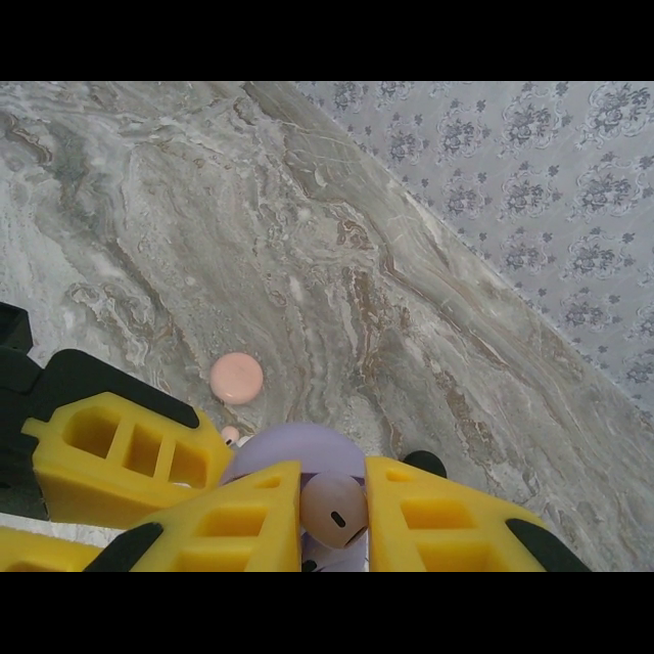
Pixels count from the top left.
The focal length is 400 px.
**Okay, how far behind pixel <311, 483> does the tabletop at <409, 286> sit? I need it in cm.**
Depth difference is 42.7 cm.

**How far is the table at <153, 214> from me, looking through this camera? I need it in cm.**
The depth is 43.7 cm.

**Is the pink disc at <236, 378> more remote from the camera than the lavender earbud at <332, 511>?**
Yep.

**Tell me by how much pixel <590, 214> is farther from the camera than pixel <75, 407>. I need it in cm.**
Estimated 37.7 cm.

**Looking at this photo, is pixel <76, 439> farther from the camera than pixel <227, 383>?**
Nope.

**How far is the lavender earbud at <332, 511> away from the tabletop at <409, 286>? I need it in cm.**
I'd say 45.1 cm.

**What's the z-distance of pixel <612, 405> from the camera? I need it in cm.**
The camera is 54.3 cm from pixel <612, 405>.

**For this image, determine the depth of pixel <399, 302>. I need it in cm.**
Close to 49.7 cm.

